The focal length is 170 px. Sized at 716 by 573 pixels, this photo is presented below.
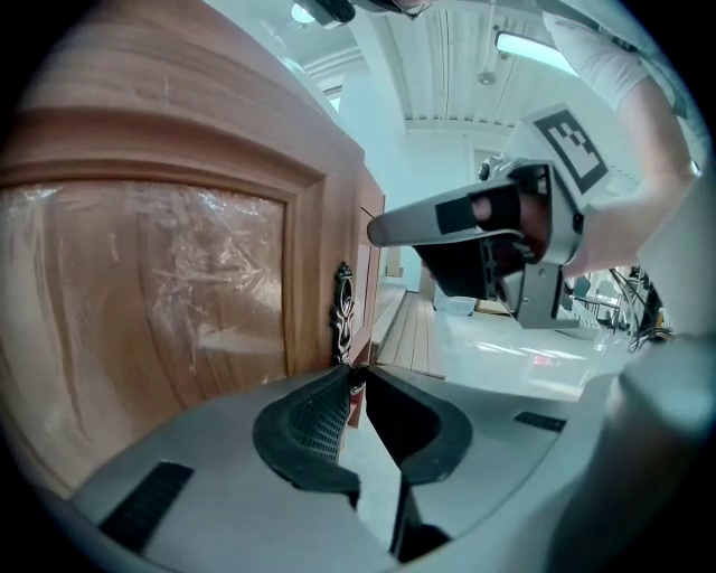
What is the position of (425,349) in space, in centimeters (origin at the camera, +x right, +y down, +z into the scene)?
(40.5, 40.1, 94.0)

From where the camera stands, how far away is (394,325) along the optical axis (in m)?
1.302

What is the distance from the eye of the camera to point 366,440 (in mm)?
496

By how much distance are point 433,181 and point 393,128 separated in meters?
1.299

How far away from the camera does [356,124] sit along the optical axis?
261.1cm

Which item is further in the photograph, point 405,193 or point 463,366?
point 405,193

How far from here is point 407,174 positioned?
251.3cm

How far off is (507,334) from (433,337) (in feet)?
3.847

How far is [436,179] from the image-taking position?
238.2 cm

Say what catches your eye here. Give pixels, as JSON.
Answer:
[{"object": "ornate dark handle", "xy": [344, 313]}]

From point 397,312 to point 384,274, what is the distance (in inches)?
51.85

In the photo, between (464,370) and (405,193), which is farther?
(405,193)

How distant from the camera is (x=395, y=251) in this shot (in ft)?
9.165

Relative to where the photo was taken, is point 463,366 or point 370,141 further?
point 370,141

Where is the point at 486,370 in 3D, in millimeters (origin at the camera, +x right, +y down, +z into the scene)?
(863, 594, 909)

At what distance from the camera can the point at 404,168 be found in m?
2.513

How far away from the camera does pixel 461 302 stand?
6.691 ft

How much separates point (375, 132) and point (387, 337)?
3.472 meters
